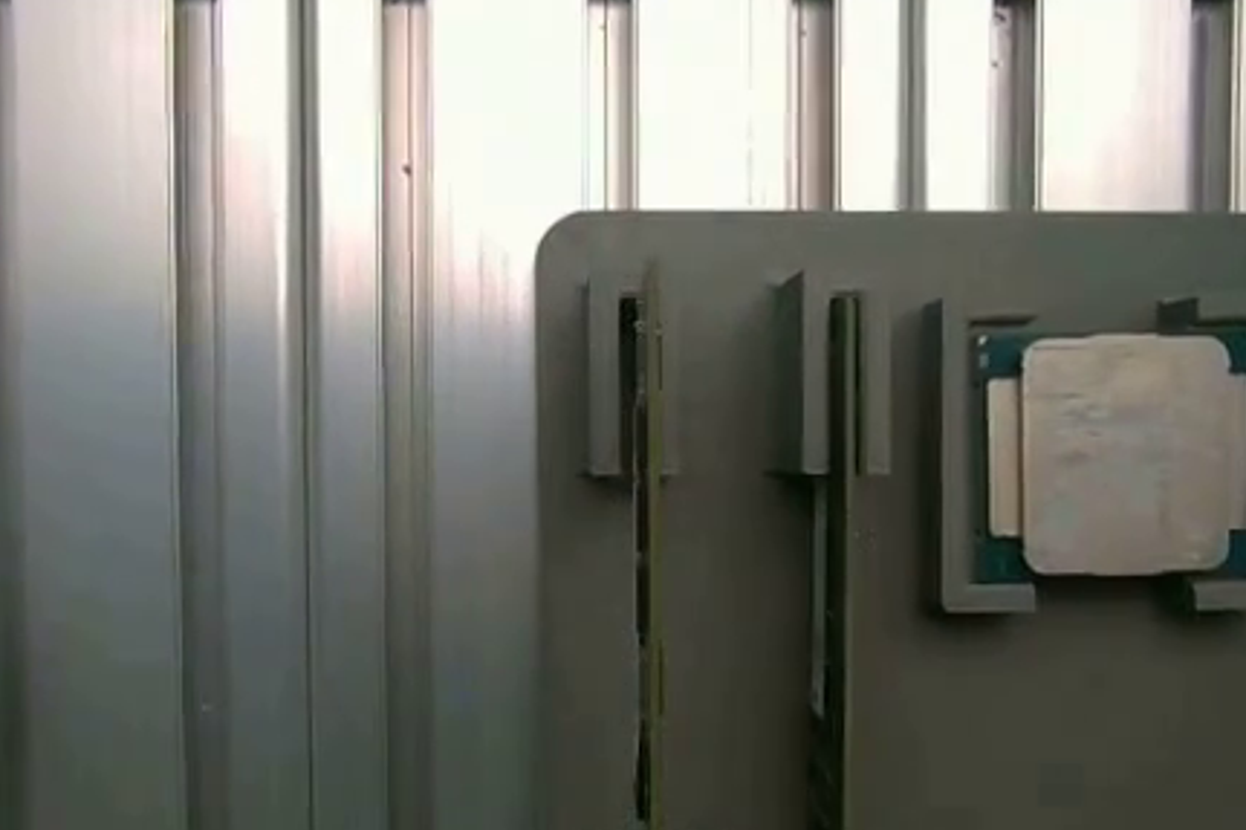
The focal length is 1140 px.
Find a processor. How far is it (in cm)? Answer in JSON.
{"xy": [1123, 455], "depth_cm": 20.4}
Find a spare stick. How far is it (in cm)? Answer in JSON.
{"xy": [834, 574], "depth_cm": 19.8}
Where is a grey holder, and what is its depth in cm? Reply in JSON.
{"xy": [1039, 802], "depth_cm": 22.1}
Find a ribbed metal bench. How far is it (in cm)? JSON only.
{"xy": [117, 516], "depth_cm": 22.1}
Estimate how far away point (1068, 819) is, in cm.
22.1
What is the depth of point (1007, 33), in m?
0.23
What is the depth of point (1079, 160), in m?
0.22
